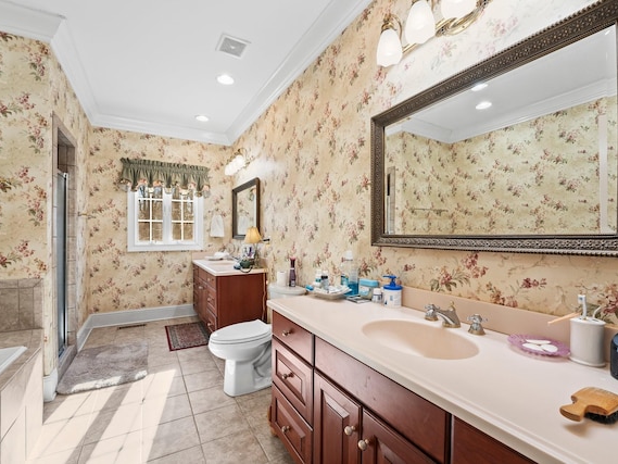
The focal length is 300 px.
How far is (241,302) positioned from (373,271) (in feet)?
5.49

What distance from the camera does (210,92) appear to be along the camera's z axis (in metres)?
3.11

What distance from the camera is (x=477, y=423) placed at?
24.6 inches

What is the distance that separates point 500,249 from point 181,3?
2314 mm

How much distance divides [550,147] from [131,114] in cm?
422

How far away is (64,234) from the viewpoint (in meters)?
2.79

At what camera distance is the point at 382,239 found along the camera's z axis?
1.63m

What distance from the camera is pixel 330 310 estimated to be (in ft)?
4.78

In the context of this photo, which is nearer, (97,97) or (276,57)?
(276,57)

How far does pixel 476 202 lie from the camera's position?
1213 millimetres

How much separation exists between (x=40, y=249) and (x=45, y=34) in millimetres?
1521

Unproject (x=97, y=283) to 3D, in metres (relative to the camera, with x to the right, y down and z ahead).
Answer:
(-2.68, 0.64, 3.70)

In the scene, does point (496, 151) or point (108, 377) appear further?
point (108, 377)

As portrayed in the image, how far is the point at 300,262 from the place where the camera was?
248 centimetres

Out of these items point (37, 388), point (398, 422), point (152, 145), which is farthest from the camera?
point (152, 145)

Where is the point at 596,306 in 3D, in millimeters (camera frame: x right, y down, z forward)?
(858, 224, 912)

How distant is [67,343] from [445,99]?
3.65 metres

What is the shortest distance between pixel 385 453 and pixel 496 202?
94 cm

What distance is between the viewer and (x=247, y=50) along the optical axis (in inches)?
94.3

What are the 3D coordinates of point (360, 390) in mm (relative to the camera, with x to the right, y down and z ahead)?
(167, 523, 988)

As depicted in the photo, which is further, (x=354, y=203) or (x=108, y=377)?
(x=108, y=377)

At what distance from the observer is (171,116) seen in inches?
149

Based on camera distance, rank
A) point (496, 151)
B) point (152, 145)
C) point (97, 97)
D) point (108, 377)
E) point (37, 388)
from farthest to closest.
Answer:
1. point (152, 145)
2. point (97, 97)
3. point (108, 377)
4. point (37, 388)
5. point (496, 151)
